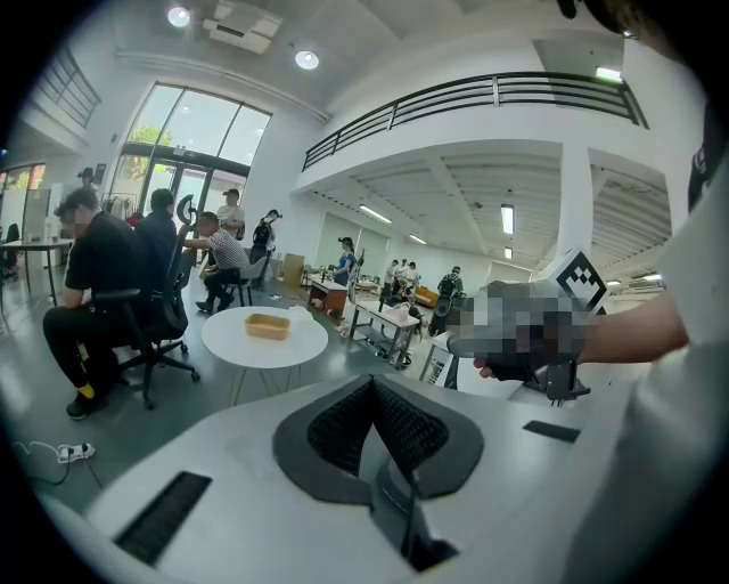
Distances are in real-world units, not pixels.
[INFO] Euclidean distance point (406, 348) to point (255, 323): 1.8 m.
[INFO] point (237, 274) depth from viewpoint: 1.6 m.
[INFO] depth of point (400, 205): 4.2 m.
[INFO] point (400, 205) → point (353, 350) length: 3.8 m.
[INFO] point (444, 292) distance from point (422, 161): 2.5 m.
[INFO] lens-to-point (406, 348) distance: 2.0 m.
